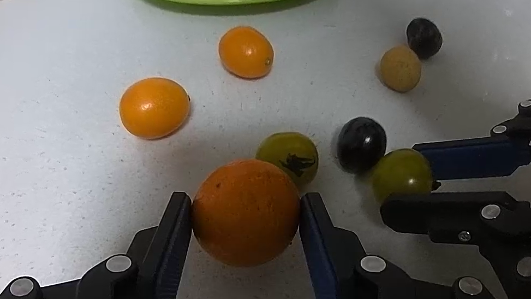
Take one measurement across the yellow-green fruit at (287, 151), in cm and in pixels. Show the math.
Real span ≈ 2.7 cm
Edge pixels: (267, 138), (316, 170)
Apparent span = √((316 − 267)² + (170 − 138)²) = 59 px
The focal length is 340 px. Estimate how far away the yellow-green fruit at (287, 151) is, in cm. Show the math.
Distance from the camera = focal length × real span / apparent span = 340 × 2.7 / 59 = 15.6 cm
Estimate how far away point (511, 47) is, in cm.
24.4
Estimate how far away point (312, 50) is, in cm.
23.2
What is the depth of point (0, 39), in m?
0.269
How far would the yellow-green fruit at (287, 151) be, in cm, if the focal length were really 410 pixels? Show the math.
Distance from the camera = focal length × real span / apparent span = 410 × 2.7 / 59 = 18.8 cm
